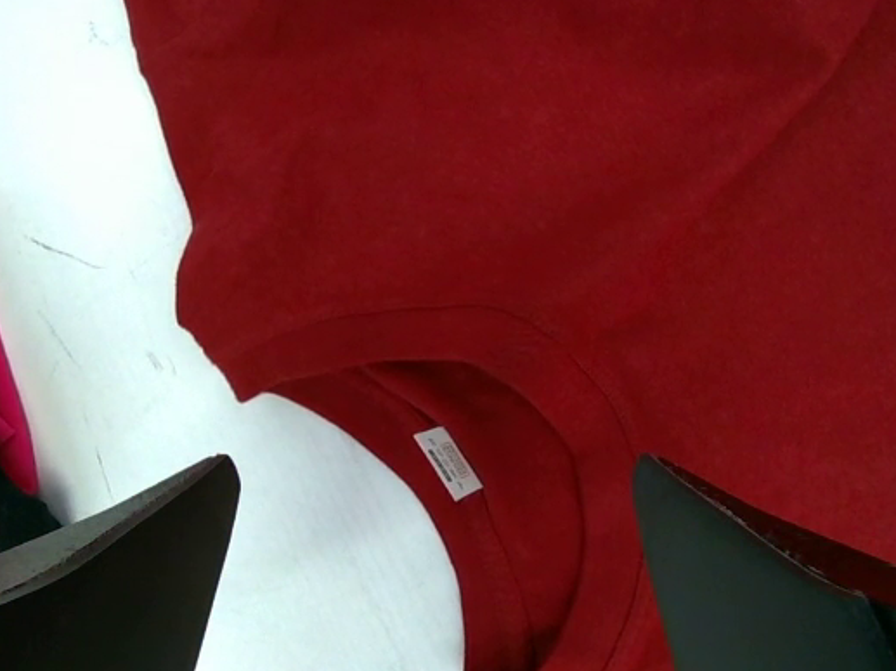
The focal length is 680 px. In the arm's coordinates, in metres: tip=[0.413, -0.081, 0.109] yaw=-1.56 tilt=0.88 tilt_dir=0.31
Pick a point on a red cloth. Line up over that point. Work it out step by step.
Red cloth: pixel (579, 219)
Going straight down, the gripper lands at: (525, 429)
Error right in the picture ≈ 0.019 m
Error up in the picture ≈ 0.070 m
Picture right, in the arm's axes = (cos(yaw), sin(yaw)) = (cos(-1.56), sin(-1.56)) = (0.011, -1.000)
Picture up, in the arm's axes = (-sin(yaw), cos(yaw)) = (1.000, 0.011)
Move = error right × picture right + error up × picture up = 0.019 × (0.011, -1.000) + 0.070 × (1.000, 0.011) = (0.070, -0.018) m
New position = tip + move = (0.413, -0.081) + (0.070, -0.018) = (0.483, -0.099) m
Distance to move = √(0.070² + (-0.018)²) = 0.072 m
Lined up before the move (within 0.02 m)? 0.072 ≥ 0.02, so no
